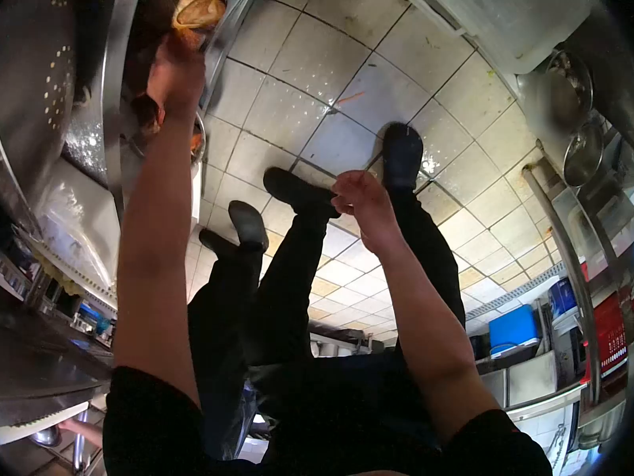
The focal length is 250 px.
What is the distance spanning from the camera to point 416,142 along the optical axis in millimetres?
636

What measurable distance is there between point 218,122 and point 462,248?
112.7 centimetres

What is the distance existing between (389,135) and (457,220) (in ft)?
1.584

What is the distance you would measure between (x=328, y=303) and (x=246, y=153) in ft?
3.722

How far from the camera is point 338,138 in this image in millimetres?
684

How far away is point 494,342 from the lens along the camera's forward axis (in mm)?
1465

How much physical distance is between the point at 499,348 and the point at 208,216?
2.262 metres

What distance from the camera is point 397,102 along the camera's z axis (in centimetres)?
56.7

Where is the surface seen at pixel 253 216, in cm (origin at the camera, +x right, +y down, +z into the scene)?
(-26.3, -9.0, 99.3)

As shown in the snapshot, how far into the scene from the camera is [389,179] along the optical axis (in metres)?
0.710

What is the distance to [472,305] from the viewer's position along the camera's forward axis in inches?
55.62

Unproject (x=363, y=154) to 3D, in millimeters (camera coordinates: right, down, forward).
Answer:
(147, -255, 718)

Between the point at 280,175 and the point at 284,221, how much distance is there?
24.8 centimetres

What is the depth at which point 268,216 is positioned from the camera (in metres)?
0.993

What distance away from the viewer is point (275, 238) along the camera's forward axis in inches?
42.83

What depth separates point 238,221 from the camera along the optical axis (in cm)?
99.2

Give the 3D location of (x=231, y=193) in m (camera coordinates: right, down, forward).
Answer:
(-0.334, -0.172, 0.907)

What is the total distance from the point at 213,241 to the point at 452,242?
1109mm
